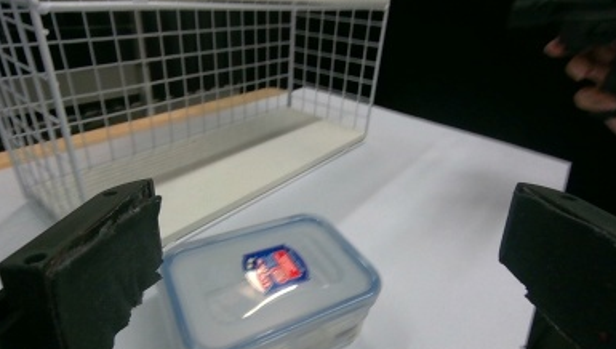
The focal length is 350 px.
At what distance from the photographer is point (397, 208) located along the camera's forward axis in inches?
14.96

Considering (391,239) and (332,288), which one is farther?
(391,239)

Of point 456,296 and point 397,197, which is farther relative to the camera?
point 397,197

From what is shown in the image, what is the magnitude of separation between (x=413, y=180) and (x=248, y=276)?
11.56 inches

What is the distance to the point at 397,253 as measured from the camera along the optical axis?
31.5 cm

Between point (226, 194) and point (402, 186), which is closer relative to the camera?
point (226, 194)

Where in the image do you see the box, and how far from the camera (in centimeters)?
[271,296], 19.2 centimeters

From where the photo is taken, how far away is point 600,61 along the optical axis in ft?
1.085

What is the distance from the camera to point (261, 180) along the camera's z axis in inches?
14.96

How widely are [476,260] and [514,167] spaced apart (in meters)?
0.245

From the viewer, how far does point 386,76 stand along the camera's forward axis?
0.795 m

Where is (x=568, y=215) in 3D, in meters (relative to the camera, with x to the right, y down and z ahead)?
(0.055, 0.009, 0.074)

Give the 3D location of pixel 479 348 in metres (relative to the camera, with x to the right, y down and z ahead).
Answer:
(0.116, 0.118, 0.235)

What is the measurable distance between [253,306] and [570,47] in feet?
1.030

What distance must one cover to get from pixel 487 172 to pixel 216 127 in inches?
14.92

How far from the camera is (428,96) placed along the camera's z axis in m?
0.750

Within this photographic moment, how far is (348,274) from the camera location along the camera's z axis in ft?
0.698

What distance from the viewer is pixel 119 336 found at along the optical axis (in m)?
0.217
